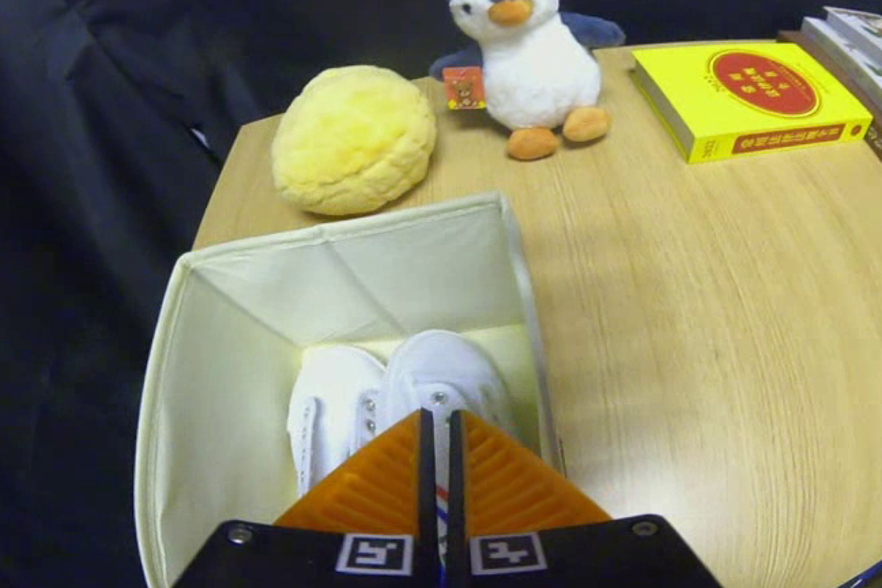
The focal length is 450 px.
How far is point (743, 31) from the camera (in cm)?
49.7
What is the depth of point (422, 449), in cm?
11.5
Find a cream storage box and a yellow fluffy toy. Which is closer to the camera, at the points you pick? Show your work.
Cream storage box: at (353, 282), depth ≈ 23.8 cm
Yellow fluffy toy: at (353, 146), depth ≈ 35.6 cm
Comparison: 23.8 < 35.6
Closer to the camera: cream storage box
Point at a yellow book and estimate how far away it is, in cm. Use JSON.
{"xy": [746, 98], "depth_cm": 35.9}
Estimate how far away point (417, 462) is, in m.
0.11
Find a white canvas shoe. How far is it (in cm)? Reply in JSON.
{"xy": [335, 398], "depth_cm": 26.4}
